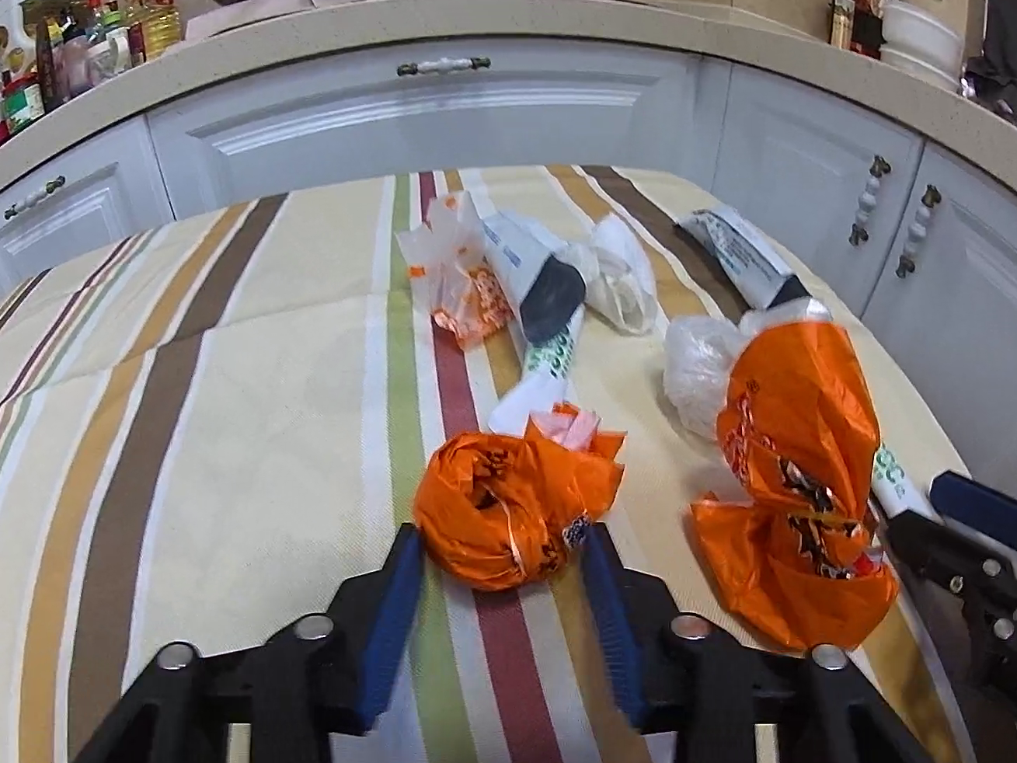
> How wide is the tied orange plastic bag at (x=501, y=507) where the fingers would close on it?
For the tied orange plastic bag at (x=501, y=507), the width is 0.050 m.
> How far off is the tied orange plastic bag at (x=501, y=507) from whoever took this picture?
The distance between the lens and the tied orange plastic bag at (x=501, y=507) is 0.112 m.
